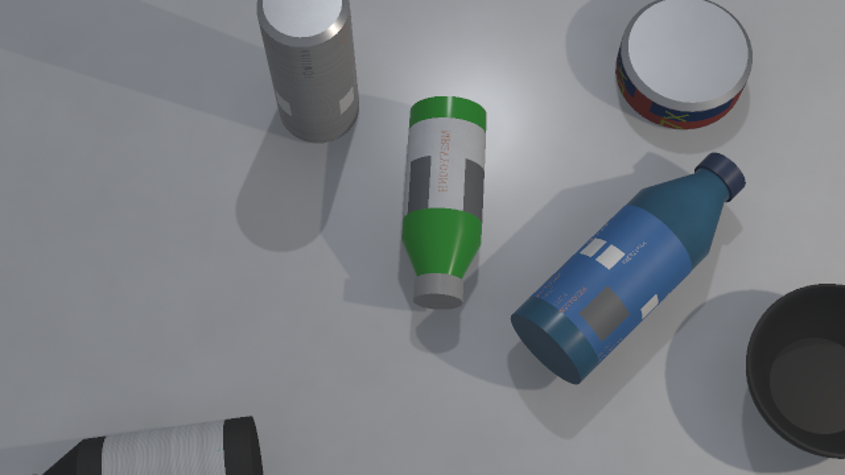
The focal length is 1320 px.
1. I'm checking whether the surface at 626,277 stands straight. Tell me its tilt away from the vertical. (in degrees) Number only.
75
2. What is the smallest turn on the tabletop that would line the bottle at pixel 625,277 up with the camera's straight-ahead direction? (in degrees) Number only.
45
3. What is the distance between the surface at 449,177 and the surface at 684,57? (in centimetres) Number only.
17.7
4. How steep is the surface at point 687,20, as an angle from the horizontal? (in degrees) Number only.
0
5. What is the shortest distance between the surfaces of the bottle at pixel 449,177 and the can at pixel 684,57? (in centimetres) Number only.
9.4
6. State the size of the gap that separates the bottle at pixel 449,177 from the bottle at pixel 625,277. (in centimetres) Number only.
3.0
